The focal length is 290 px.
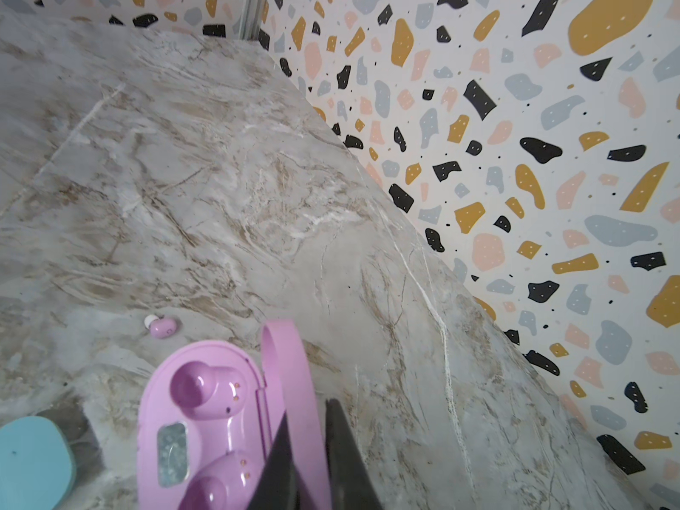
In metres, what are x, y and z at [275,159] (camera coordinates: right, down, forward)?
(-0.109, -0.147, 0.463)

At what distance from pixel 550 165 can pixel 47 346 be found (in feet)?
1.944

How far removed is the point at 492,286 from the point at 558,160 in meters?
0.204

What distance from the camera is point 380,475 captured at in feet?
0.945

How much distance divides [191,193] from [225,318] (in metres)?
0.163

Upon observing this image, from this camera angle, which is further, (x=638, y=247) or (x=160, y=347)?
(x=638, y=247)

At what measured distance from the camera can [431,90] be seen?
19.06 inches

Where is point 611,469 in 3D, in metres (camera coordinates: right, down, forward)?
(0.388, 0.290, 0.457)

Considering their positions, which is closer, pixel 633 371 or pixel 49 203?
pixel 49 203

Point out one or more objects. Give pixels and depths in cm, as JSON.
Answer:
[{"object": "pink charging case", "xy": [195, 423], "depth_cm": 8.7}, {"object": "closed light blue case", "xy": [25, 460], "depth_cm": 16.0}]

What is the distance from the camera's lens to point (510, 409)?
1.384 ft

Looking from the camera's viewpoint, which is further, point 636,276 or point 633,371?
point 633,371

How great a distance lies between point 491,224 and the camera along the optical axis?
494 millimetres

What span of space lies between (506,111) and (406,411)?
0.406m

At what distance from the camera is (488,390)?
42.1 cm

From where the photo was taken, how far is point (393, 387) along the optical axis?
347 millimetres

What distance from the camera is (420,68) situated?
48.3 cm

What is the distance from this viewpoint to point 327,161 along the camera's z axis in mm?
532
